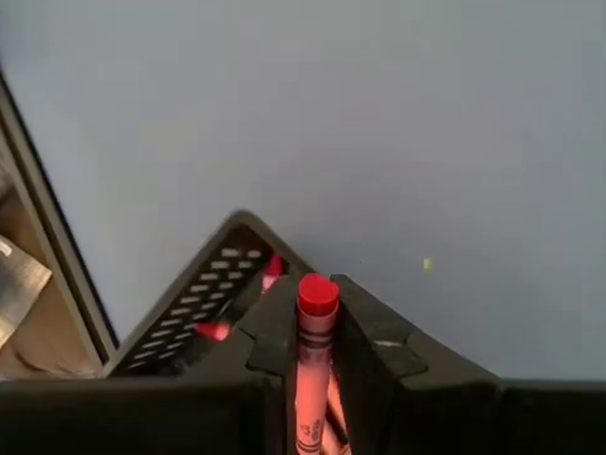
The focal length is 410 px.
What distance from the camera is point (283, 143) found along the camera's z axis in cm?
20.2

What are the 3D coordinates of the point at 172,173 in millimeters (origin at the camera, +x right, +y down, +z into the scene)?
(-70, -29, 216)

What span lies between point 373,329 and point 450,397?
0.98 inches

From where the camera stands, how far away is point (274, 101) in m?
0.202

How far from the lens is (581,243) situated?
0.179 metres

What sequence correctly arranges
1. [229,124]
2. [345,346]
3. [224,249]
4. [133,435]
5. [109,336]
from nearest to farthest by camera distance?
[133,435]
[345,346]
[224,249]
[229,124]
[109,336]

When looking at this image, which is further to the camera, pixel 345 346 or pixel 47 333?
pixel 47 333

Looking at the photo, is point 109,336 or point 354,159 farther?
point 109,336

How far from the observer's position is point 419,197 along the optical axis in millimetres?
191

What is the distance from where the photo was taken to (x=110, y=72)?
219 millimetres

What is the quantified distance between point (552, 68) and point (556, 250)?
3.02 inches

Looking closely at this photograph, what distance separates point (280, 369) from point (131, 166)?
0.633 ft

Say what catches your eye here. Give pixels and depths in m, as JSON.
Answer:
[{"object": "black tray", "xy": [191, 303], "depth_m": 0.173}, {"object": "red crayon", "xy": [316, 331], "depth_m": 0.091}]

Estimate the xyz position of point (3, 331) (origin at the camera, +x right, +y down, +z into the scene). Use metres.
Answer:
(-0.197, 0.068, 0.255)

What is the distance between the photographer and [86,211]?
0.752 feet

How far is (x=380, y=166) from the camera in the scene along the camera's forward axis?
0.194 m

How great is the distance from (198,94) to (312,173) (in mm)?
73

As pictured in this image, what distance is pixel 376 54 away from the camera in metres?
0.191
